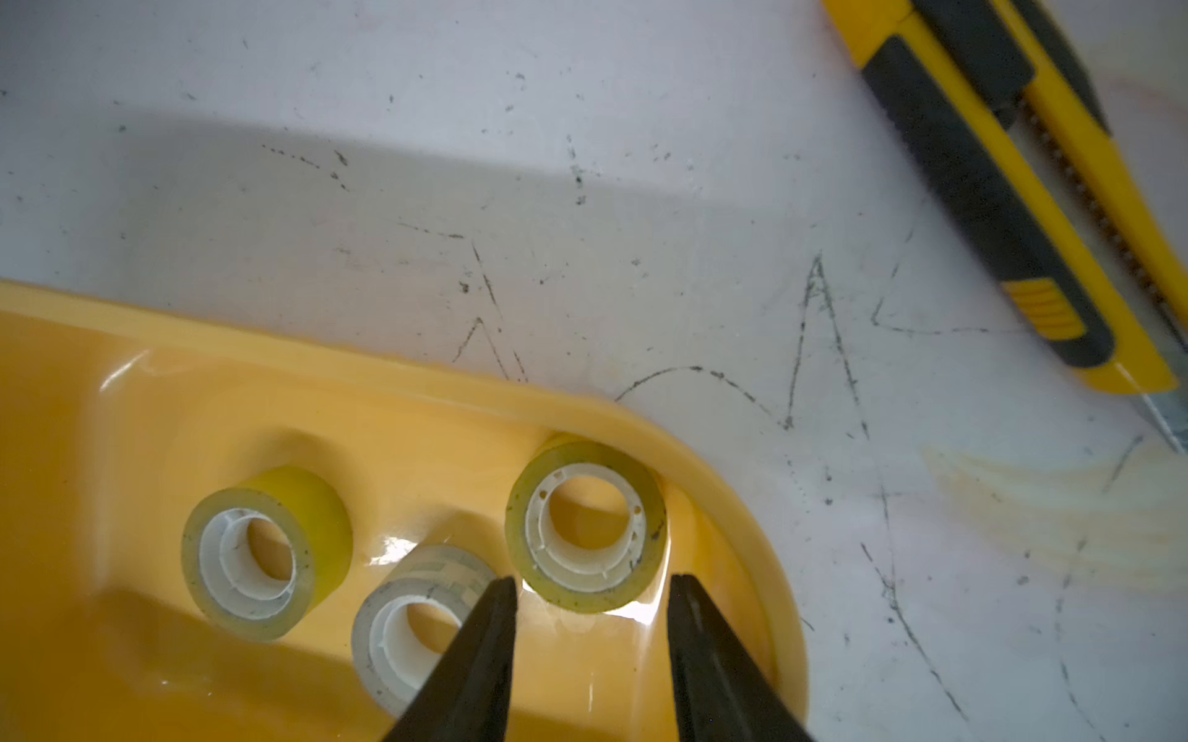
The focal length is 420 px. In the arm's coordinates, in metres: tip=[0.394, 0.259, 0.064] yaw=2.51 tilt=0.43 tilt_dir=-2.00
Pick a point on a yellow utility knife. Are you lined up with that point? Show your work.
Yellow utility knife: at (1003, 186)
Going straight down, the gripper lands at: (601, 523)
Gap right in the image ≈ 0.101 m
Gap up in the image ≈ 0.092 m
Image right, in the arm's axes = (cos(yaw), sin(yaw)) = (cos(2.51), sin(2.51)) = (-0.807, 0.590)
Image up, in the arm's axes = (-sin(yaw), cos(yaw)) = (-0.590, -0.807)
Move = gap right · image right + gap up · image up = 0.101 · (-0.807, 0.590) + 0.092 · (-0.590, -0.807) = (-0.136, -0.015) m
Goal = tip + move = (0.394, 0.259) + (-0.136, -0.015) = (0.258, 0.244) m
Length of the move = √((-0.136)² + (-0.015)²) = 0.137 m
Lined up (within 0.02 m)? 0.137 ≥ 0.02, so no
